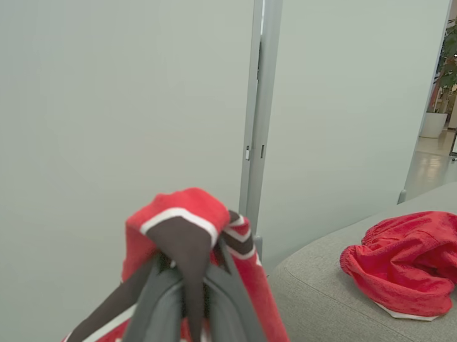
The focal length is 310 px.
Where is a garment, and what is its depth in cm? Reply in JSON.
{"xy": [425, 251], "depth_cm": 41.3}
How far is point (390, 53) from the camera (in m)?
0.95
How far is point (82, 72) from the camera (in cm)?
48.5
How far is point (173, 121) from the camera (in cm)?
61.4
